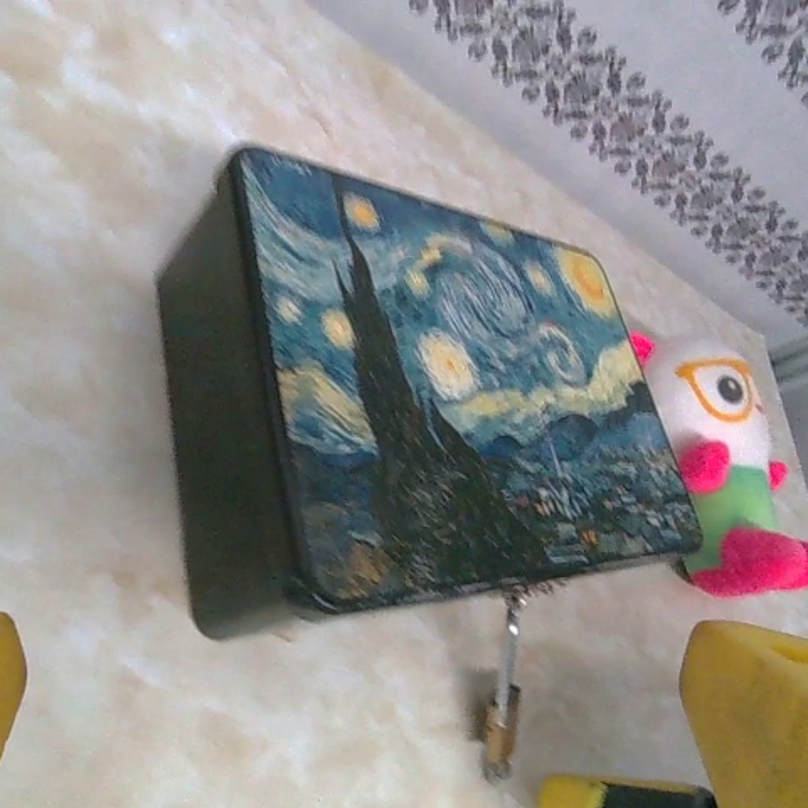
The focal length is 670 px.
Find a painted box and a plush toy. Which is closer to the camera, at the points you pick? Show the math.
Painted box: at (413, 408), depth ≈ 25.1 cm
Plush toy: at (712, 413), depth ≈ 44.2 cm
Comparison: 25.1 < 44.2
Answer: painted box
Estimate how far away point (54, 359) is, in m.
0.267
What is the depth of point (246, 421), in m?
0.222
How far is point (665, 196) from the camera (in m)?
0.617
